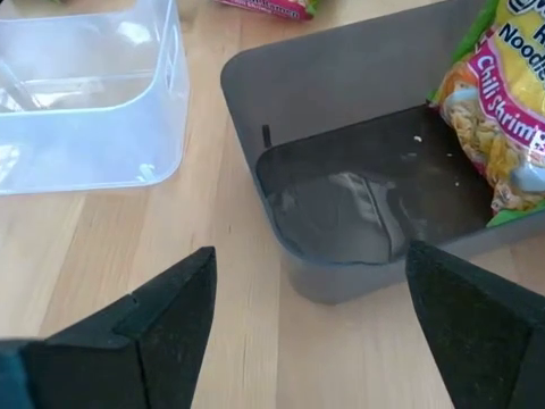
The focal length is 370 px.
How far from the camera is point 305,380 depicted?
0.628 ft

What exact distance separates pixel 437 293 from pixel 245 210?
6.80 inches

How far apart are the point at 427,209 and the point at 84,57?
30.8 cm

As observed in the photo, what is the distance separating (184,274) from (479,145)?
220 mm

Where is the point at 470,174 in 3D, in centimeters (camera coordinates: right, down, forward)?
(13.6, -2.1, 25.3)

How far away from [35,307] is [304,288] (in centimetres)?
16.3

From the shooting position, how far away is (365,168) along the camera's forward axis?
0.261 meters

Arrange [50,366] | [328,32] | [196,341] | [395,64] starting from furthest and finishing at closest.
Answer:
[395,64] > [328,32] > [196,341] > [50,366]

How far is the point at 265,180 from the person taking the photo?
0.856 feet

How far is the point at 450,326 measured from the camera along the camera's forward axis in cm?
8.1

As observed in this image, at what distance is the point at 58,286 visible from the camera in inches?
8.92

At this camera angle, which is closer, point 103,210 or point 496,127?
point 496,127

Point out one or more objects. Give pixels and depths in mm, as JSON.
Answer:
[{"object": "yellow-pink chili shrimp packet", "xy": [538, 119], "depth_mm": 190}, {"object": "dark grey lid", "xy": [363, 227], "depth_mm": 236}]

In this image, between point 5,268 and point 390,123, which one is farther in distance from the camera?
point 390,123

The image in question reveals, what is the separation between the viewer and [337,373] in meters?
0.192

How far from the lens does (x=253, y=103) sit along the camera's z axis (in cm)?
23.9

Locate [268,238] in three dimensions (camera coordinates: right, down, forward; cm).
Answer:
(-0.3, 2.1, 23.7)

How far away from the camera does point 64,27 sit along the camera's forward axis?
292 millimetres
